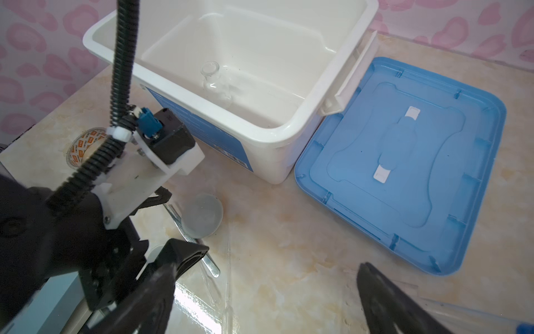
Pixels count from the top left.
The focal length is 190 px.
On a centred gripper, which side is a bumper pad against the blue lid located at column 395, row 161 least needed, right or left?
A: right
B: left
B

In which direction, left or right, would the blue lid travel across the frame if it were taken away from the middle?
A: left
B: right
B

